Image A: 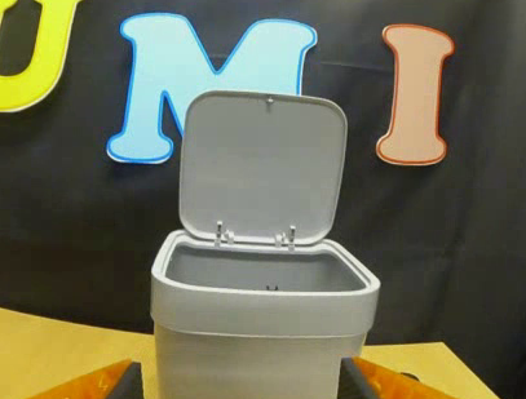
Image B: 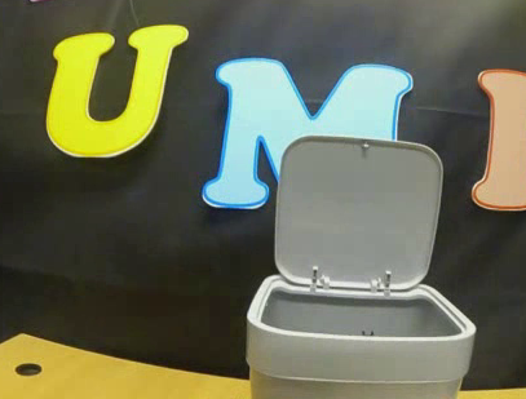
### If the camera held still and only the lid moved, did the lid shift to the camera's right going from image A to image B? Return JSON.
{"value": "yes"}

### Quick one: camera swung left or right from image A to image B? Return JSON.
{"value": "left"}

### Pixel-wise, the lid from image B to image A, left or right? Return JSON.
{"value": "left"}

